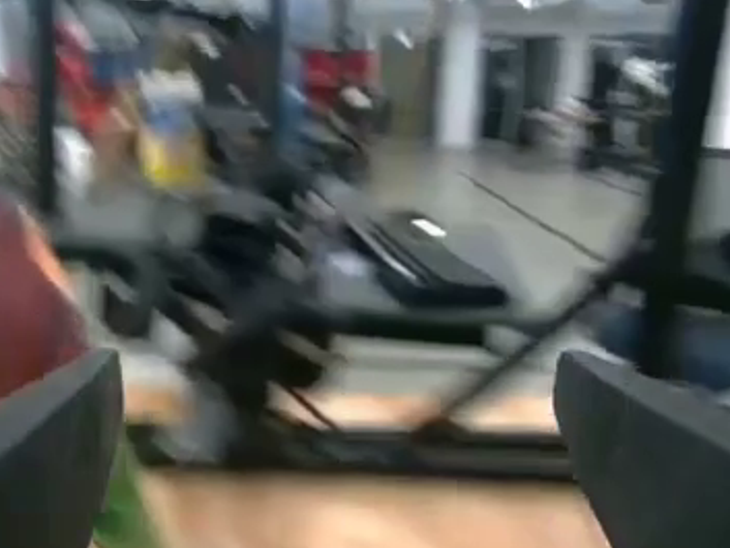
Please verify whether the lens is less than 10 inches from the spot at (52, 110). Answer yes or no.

No.

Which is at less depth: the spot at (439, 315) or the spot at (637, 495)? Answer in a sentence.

Of the spot at (637, 495) and the spot at (439, 315), the one nearer the lens is the spot at (637, 495).

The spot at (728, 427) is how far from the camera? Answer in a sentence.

Relative to the camera, the spot at (728, 427) sits at a depth of 3.3 inches.

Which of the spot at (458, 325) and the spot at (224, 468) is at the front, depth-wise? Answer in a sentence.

Of the two, the spot at (458, 325) and the spot at (224, 468), the one nearest the camera is the spot at (224, 468).

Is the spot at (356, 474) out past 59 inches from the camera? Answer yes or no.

No.

